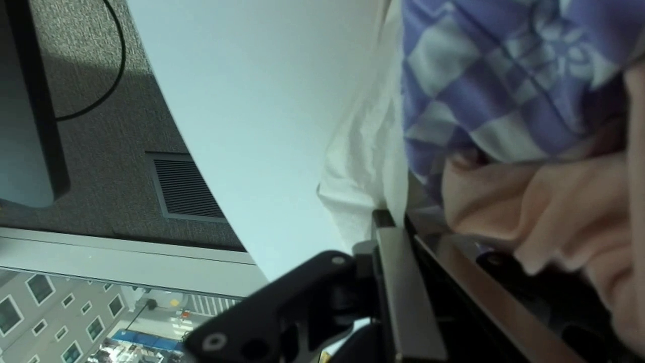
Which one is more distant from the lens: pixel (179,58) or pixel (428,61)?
I'd go with pixel (179,58).
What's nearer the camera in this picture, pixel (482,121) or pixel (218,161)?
Pixel (482,121), it seems.
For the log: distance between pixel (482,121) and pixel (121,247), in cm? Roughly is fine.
It's about 152 cm.
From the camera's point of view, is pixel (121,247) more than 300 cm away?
No.
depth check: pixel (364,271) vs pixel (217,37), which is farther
My answer is pixel (217,37).
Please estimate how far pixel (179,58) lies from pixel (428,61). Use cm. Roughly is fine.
Close to 13 cm.
